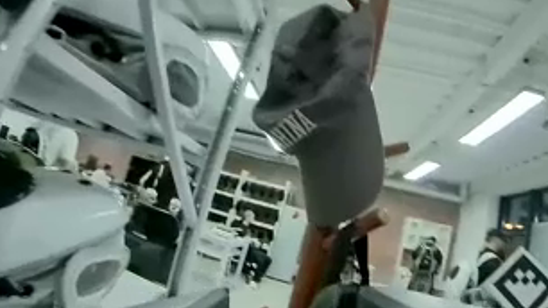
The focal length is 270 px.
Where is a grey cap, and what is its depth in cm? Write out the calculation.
Position in the image: (317, 106)
Edges: (255, 121), (375, 112)
Apparent size = sqrt((375 - 255)^2 + (121 - 112)^2) = 120 px
Real size ≈ 12.5 cm
Distance from the camera = focal length * real size / apparent size = 270 * 12.5 / 120 = 28.1 cm
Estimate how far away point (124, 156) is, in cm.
498.9
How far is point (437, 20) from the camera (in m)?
1.701
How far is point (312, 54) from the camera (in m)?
0.285
